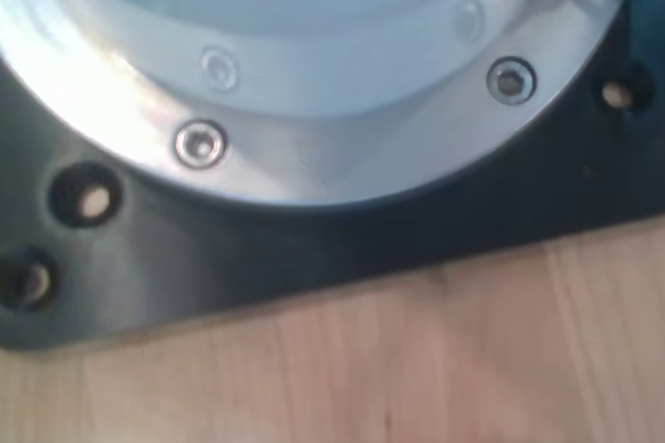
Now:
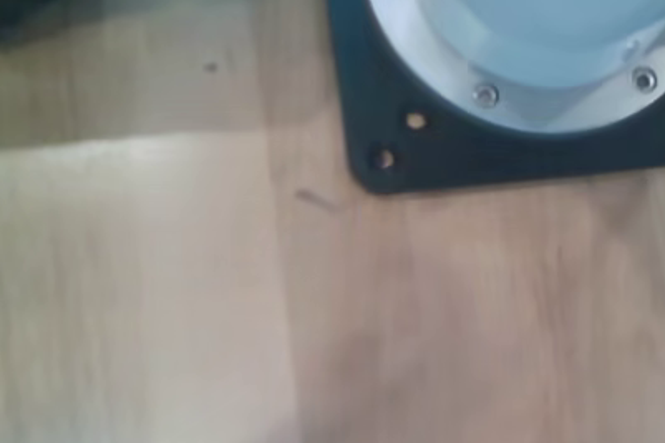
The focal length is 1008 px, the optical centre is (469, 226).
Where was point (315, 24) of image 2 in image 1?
out of view
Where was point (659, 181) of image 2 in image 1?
[569, 261]
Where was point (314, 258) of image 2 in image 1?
out of view
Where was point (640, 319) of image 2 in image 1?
out of view
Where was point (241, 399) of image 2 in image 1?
out of view
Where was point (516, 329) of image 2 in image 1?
out of view
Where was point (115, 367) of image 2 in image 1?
out of view
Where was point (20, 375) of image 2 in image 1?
out of view
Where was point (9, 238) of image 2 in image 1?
out of view
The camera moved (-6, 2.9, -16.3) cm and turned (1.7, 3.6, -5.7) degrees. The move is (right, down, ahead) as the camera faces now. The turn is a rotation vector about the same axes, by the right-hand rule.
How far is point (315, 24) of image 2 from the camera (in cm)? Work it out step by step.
Same point in image 1: out of view, so can't triangulate
Estimated depth ≈ 34.3 cm
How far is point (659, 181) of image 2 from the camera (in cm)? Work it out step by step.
Same point in image 1: (569, 261)
Lens distortion: small
Corrected for the turn = (569, 261) rotated by (-1.7, -3.6, 5.7) degrees = (500, 297)
Shift in x = 500 - 659 = -159 px
Pixels from centre = 500 - 469 = 31 px
Depth = (focal length · move right - pixels from centre · move ahead) / shift = (1008 · (-6) - 31 · (-16.3)) / (-159) = (-6048 - (-505.3)) / (-159) = -5542.7 / (-159) = 34.9 cm
